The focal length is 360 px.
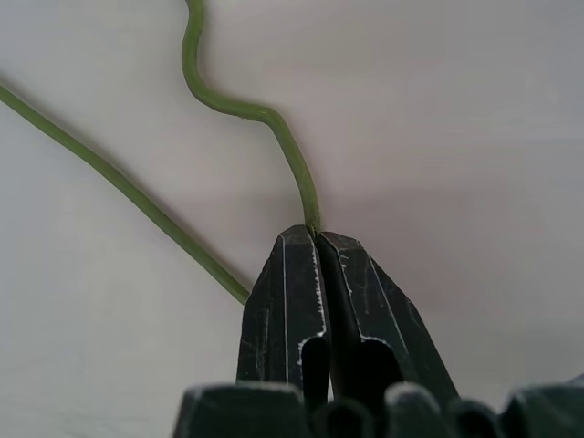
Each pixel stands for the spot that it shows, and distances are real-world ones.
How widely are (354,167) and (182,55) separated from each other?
0.060 m

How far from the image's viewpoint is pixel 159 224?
11.4cm

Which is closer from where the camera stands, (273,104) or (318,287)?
(318,287)

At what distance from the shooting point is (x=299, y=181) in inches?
4.07

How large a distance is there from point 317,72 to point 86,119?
0.074m

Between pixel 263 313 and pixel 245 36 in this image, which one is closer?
pixel 263 313

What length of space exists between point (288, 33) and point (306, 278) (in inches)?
2.83

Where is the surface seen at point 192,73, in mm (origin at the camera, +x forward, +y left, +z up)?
(106, 28, 42)

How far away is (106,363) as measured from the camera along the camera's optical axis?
0.426ft

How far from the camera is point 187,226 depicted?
114mm

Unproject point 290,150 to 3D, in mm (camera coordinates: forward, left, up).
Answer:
(103, -1, 19)

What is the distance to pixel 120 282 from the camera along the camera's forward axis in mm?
119

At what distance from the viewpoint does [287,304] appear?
64 mm

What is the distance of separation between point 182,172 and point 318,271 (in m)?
0.061

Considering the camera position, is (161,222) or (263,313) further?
(161,222)

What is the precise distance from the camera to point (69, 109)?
115mm

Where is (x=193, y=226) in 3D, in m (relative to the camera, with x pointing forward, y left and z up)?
(0.113, 0.029, -0.003)

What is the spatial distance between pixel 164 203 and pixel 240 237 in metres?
0.027

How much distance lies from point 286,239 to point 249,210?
0.102ft

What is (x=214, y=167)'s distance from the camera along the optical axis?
0.357 feet

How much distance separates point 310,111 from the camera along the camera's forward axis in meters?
0.103
